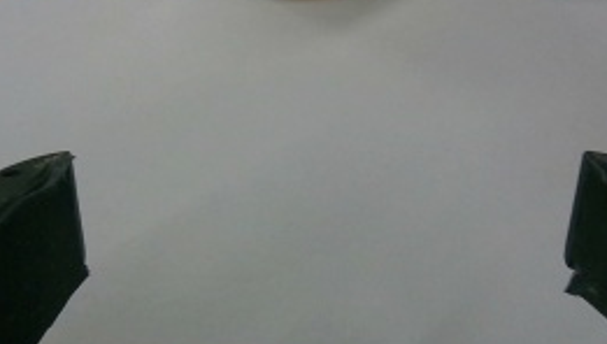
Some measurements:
### distance from point (212, 331) to point (222, 33)? Report lengths in centimetres.
18.1

### distance from point (552, 254) to point (529, 310)? Report lengths in centimetres.
2.4

### distance from point (17, 228) to point (303, 122)? Report lengths in centimetres.
16.4

### Estimate the distance between the camera and point (222, 33). Report lengths in centimetres.
28.4

### i need the depth for point (552, 254)
Report lengths in centimetres.
17.1

### Depth-wise, which is further back, point (17, 228) or point (303, 122)?
point (303, 122)

